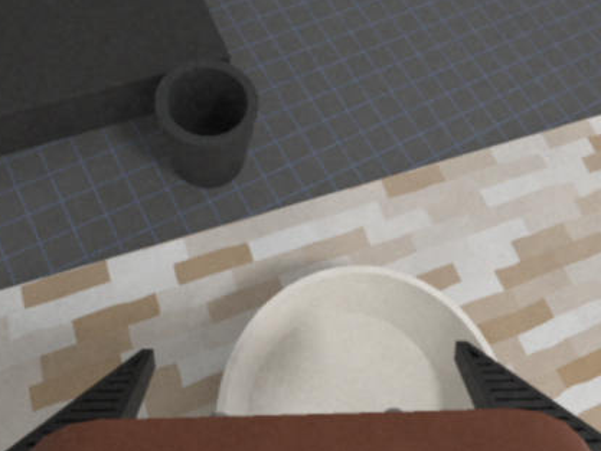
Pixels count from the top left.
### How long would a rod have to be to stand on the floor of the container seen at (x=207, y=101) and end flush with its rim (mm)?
47

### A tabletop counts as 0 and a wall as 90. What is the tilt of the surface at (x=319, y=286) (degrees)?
80

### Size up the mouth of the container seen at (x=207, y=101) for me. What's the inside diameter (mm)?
32

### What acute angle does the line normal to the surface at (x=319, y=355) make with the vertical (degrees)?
0

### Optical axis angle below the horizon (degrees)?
69

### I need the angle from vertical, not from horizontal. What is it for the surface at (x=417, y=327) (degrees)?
24

